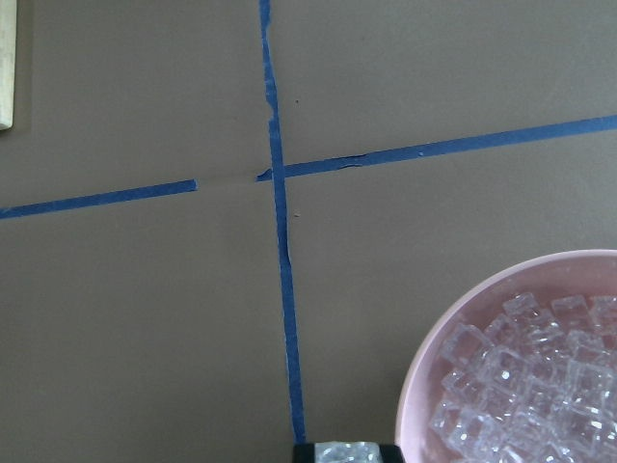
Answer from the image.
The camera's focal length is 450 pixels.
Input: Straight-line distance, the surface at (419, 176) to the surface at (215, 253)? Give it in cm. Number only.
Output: 17.5
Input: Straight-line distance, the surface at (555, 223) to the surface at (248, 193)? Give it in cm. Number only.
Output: 23.4
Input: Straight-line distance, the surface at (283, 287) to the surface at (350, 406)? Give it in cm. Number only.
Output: 10.1
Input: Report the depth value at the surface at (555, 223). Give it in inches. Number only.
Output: 12.6
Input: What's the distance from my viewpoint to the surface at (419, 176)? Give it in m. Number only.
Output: 0.343
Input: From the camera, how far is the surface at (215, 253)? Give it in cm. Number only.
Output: 36.8
